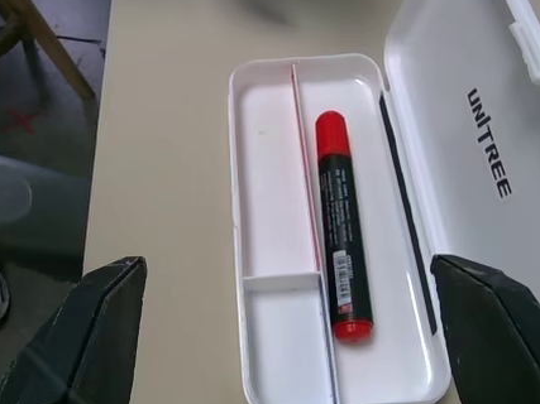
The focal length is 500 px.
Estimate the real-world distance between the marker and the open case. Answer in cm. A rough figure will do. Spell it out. Four centimetres
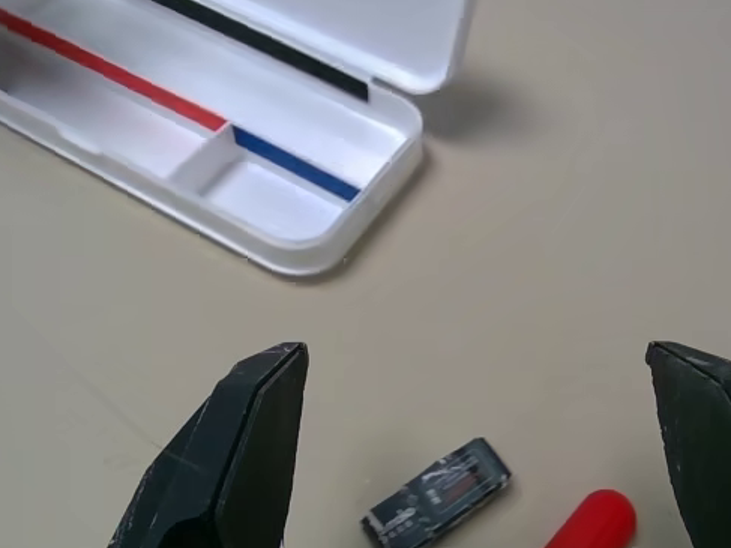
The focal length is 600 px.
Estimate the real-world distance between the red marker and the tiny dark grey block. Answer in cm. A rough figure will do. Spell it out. Four centimetres
